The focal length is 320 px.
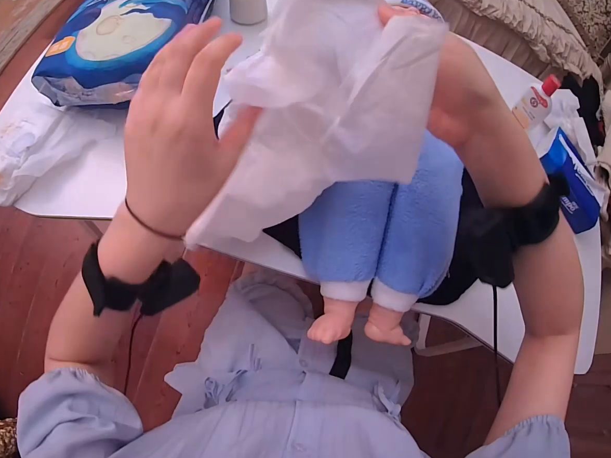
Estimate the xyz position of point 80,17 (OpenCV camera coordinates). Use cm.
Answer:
(-31.6, -31.8, 30.2)

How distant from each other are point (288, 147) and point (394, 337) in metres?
0.236

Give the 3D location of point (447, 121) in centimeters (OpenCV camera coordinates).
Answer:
(10.1, -7.1, 19.5)

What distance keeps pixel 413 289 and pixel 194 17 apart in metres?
0.444

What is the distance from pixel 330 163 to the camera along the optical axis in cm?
23.6

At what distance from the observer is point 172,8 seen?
1.044 feet

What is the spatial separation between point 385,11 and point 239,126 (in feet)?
0.455

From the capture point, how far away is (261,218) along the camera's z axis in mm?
283

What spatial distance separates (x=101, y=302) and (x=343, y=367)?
33.1 centimetres

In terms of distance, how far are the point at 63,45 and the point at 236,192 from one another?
34.0 cm

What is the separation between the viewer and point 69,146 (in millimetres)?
342

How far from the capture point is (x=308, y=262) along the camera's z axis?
1.089 ft

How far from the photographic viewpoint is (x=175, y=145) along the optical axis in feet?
0.575

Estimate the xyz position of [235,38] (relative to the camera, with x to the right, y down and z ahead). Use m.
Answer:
(-0.042, -0.129, 0.183)

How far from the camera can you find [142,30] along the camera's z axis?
0.296m

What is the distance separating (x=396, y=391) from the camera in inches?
17.38

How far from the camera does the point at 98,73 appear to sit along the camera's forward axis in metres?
0.280

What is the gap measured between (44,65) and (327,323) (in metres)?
0.478
